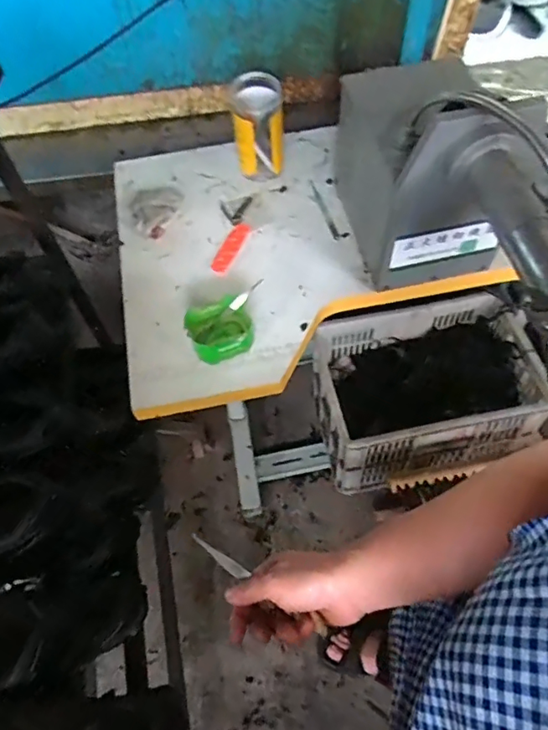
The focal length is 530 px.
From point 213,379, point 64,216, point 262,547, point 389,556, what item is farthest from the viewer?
point 64,216

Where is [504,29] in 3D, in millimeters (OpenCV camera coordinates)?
(644, -936, 1475)

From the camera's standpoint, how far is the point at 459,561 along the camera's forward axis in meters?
0.417

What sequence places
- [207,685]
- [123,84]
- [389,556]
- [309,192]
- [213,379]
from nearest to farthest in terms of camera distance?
[389,556] < [213,379] < [309,192] < [123,84] < [207,685]

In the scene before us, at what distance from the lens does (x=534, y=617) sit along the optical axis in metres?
0.241

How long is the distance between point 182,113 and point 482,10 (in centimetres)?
88.4

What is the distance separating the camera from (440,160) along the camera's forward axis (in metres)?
0.636

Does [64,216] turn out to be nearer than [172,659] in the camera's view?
No

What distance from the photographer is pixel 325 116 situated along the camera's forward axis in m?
1.249

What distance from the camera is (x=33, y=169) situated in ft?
3.846

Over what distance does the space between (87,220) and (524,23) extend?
1.666 meters

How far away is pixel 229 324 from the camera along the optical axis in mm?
838

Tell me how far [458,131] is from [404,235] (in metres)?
0.175

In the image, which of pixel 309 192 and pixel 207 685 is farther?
pixel 207 685

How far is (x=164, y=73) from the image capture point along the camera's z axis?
113.8 cm

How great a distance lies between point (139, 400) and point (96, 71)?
2.519 feet

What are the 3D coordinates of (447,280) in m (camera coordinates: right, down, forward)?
(0.297, -0.145, 0.904)

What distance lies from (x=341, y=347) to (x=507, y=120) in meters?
0.935

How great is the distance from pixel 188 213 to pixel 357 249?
317mm

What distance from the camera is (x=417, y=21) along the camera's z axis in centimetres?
101.6

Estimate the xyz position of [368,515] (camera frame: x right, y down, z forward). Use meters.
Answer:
(0.267, 0.425, 1.495)

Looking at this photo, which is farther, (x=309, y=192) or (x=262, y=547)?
(x=262, y=547)

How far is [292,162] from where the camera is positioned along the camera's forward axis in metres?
1.057
